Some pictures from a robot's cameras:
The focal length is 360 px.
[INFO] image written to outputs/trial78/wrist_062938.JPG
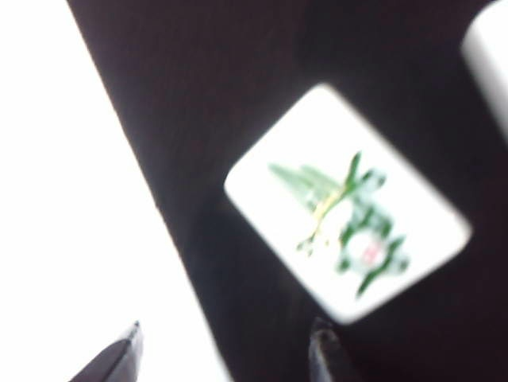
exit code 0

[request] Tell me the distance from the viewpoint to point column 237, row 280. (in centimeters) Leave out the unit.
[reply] 10.9
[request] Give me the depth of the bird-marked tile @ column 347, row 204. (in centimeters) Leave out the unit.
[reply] 7.2
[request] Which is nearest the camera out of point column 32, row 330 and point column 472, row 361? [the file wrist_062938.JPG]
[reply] point column 472, row 361
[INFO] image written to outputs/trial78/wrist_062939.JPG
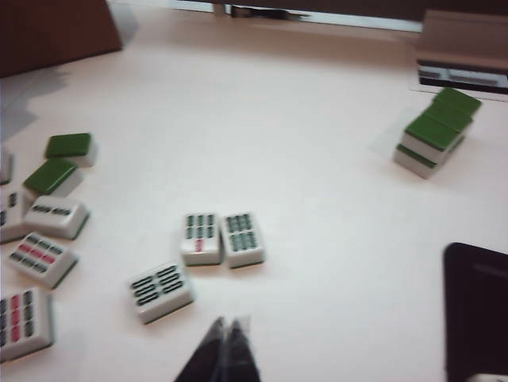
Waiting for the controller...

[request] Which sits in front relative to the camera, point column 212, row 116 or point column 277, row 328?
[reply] point column 277, row 328
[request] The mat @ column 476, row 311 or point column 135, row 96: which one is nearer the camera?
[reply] mat @ column 476, row 311
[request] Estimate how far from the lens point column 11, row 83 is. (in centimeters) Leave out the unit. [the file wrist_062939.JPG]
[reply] 50.6
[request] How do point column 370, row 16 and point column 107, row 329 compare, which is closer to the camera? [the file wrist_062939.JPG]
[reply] point column 107, row 329
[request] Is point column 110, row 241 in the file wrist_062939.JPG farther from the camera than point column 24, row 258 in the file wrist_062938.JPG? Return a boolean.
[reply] True
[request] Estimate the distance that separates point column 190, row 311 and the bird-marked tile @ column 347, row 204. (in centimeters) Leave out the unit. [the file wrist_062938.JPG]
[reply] 7.3
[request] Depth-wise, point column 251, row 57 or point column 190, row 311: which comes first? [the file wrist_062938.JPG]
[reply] point column 251, row 57
